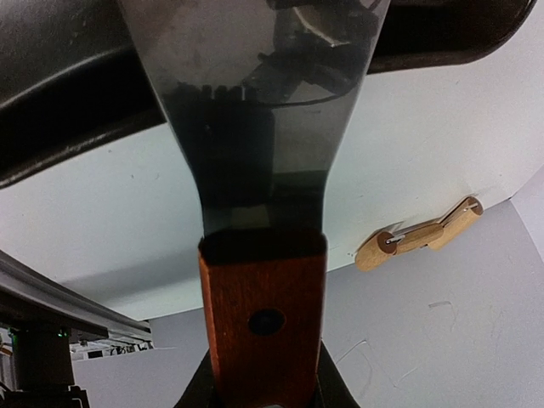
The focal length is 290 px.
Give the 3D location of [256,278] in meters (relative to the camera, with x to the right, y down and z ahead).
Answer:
(-0.002, 0.015, 0.058)

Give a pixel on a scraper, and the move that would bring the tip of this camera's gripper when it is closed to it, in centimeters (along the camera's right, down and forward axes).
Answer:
(263,314), offset (0.0, -2.8, -3.4)

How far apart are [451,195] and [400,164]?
0.511 feet

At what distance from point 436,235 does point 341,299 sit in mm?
163

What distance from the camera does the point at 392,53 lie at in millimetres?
79

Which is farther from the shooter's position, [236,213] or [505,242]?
[505,242]

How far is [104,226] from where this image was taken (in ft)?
0.49

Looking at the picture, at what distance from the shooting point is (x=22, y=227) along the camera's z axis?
0.408 feet

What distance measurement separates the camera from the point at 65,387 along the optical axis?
186 mm

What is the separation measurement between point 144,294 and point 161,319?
15.5cm

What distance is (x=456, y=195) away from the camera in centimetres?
29.8

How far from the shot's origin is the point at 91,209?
134 millimetres

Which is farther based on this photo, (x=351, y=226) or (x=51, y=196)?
(x=351, y=226)

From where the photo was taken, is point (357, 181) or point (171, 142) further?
point (357, 181)

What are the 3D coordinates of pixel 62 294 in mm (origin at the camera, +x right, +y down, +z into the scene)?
(-181, 80, 208)

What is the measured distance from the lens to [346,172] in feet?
0.58

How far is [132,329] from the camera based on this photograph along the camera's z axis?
33.7 cm

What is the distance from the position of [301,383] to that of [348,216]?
0.619 feet
